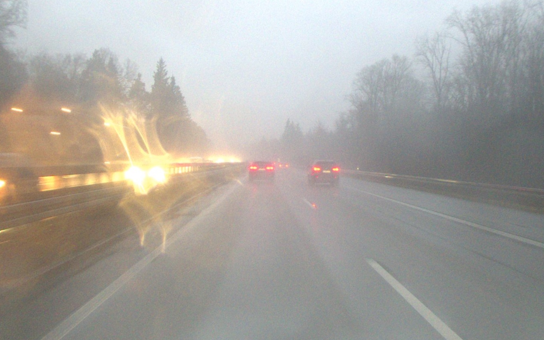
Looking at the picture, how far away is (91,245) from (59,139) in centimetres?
2534

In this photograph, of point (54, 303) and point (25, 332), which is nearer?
point (25, 332)

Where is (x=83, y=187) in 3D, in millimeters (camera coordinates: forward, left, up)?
(14257, 4121, -360)

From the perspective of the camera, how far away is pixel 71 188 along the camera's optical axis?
12310mm

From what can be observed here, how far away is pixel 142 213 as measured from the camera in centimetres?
1618

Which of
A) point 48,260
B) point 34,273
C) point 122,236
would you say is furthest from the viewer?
point 122,236

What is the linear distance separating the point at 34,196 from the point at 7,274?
2.79 metres

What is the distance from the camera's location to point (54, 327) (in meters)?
5.99

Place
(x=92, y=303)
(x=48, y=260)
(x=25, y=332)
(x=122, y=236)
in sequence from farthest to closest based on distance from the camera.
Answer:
(x=122, y=236)
(x=48, y=260)
(x=92, y=303)
(x=25, y=332)

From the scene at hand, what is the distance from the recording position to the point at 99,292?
7636 millimetres

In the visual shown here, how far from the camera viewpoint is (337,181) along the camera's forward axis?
41.9 meters

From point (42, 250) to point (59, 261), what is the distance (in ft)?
0.91

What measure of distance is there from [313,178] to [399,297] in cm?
3441

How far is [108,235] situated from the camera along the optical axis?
464 inches

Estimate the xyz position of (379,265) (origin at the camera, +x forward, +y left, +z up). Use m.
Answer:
(10.00, -1.66, -1.40)

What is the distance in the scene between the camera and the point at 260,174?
46.1m

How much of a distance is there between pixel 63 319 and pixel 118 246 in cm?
523

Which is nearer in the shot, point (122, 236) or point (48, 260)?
point (48, 260)

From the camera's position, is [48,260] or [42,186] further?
[42,186]

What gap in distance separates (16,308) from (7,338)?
145 centimetres

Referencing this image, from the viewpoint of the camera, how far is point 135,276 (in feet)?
28.5

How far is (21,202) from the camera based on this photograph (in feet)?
33.1

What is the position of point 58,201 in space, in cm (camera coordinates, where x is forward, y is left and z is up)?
(1137, 370, -53)
